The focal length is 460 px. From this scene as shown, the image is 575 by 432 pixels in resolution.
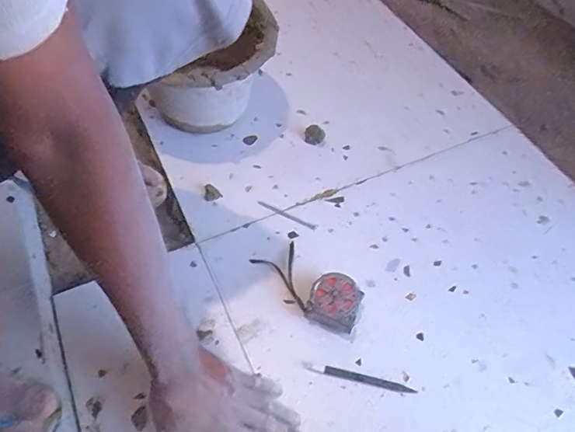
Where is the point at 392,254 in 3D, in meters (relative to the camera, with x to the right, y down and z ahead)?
(0.151, 0.055, 0.666)

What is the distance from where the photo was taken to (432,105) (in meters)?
0.85

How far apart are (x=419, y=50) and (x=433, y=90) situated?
0.11 meters

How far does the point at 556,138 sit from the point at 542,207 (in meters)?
0.26

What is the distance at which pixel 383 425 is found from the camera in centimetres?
53.8

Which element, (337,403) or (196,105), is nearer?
(337,403)

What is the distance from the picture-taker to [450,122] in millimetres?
823

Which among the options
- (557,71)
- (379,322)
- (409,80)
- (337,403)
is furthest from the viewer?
(409,80)

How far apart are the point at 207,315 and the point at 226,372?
121 mm

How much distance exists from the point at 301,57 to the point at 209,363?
2.536ft

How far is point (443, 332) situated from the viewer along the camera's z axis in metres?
0.59

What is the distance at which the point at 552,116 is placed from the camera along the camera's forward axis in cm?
85.8

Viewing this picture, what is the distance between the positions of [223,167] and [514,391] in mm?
522

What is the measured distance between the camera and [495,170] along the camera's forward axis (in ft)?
2.44

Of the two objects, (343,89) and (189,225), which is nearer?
(189,225)

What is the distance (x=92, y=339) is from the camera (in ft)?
1.91

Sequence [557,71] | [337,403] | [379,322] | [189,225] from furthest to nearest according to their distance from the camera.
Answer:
[557,71] → [189,225] → [379,322] → [337,403]

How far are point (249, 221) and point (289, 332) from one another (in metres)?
0.18

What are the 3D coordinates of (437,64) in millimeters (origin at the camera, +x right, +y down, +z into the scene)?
(299, -302, 921)

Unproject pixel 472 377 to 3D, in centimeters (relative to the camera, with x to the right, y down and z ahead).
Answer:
(22.5, 19.6, 56.2)

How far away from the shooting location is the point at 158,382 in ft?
1.47

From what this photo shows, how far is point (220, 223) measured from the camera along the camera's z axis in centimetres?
69.3

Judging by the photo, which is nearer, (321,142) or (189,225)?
(189,225)
